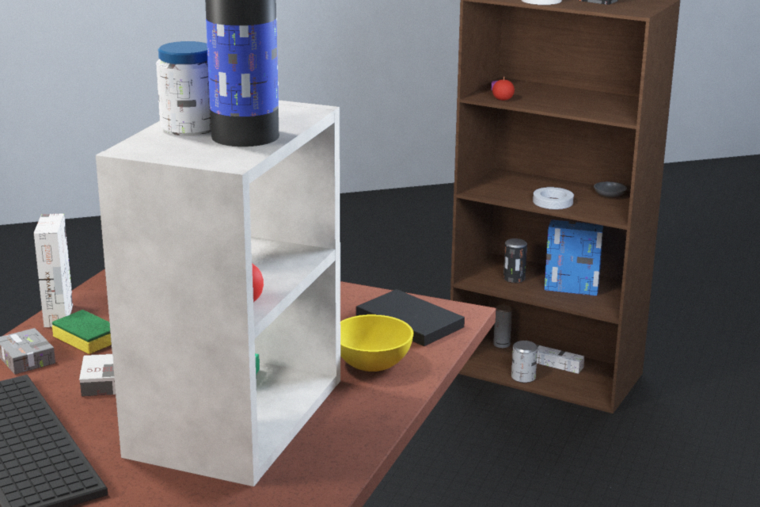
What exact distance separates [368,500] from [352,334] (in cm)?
130.1

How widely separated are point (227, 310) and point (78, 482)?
0.311 meters

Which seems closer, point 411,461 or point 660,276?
point 411,461

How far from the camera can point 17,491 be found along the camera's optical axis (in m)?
1.603

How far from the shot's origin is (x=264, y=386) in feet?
6.120

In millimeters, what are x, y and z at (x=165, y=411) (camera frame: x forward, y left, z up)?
(1654, 286, -210)

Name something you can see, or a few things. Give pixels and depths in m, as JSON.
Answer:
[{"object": "bowl", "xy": [374, 338], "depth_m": 2.009}, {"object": "keyboard", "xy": [39, 453], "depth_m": 1.687}]

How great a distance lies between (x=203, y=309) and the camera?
157.1cm

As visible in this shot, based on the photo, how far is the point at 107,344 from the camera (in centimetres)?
201.3

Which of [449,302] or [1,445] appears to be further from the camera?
[449,302]

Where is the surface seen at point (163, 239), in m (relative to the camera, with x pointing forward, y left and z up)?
(1.553, 0.271, 0.017)

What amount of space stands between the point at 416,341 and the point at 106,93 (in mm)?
3154

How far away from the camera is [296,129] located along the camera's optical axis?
5.413 ft

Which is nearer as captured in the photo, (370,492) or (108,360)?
(370,492)

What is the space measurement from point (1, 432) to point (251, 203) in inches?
18.86

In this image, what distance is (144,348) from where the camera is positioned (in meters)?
1.626

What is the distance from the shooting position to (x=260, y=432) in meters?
1.741

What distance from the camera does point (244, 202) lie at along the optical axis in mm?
1494
